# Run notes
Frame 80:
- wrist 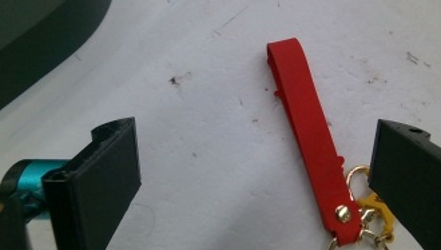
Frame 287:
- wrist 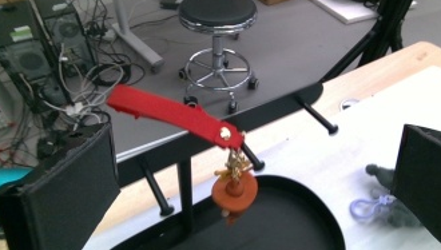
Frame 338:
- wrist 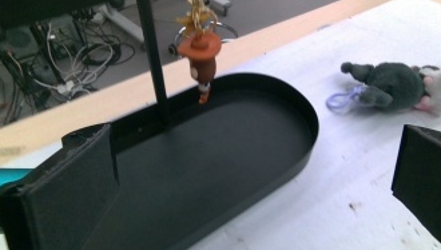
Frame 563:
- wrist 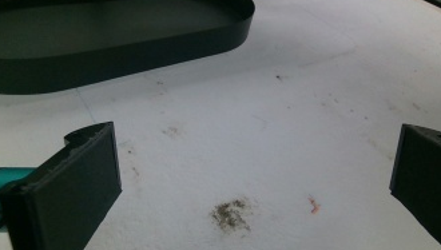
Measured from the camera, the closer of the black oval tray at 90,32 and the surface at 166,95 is the surface at 166,95.
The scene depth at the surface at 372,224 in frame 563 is 18.4 cm.
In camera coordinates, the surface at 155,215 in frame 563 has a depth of 16.3 cm.
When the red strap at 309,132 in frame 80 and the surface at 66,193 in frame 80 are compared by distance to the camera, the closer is the surface at 66,193 in frame 80.
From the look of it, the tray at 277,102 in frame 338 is 37.5 cm from the camera.
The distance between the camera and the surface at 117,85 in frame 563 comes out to 23.3 cm.
